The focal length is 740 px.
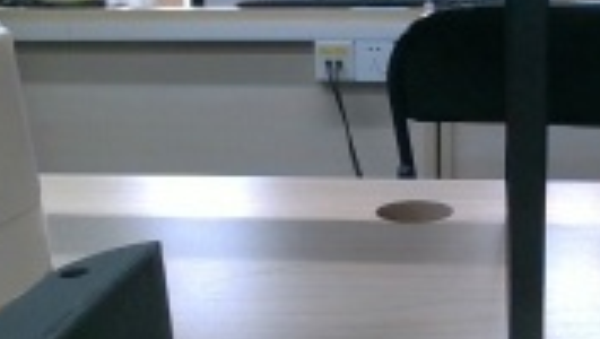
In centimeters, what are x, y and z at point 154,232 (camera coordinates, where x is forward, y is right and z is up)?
(45.3, -8.2, -3.7)

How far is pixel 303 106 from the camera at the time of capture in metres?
1.579

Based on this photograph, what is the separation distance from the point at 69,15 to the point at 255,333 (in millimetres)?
1432

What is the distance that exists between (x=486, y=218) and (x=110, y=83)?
51.62 inches

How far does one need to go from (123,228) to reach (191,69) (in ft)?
3.835

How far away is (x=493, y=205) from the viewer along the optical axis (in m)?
0.477

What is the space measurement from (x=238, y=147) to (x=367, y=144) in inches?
10.62

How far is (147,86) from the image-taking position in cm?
163.1

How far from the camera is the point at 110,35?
1.615m

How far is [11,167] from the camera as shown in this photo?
5.56 inches

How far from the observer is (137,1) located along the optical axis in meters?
1.812

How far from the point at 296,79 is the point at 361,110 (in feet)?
0.478

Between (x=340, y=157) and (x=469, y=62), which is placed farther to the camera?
(x=340, y=157)

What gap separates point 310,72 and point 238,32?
0.529ft

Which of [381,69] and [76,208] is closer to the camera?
[76,208]

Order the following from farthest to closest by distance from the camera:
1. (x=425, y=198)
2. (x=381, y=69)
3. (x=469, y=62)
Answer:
(x=381, y=69) → (x=469, y=62) → (x=425, y=198)

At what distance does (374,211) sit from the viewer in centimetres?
47.9

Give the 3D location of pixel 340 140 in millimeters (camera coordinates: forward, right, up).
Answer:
(1576, 91, 59)

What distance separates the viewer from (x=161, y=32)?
62.71 inches

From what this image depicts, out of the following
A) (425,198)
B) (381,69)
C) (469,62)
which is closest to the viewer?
(425,198)

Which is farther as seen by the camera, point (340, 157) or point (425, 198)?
point (340, 157)

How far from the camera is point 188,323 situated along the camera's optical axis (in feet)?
1.019

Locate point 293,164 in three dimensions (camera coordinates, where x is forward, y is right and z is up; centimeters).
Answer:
(160.4, -0.7, 0.9)
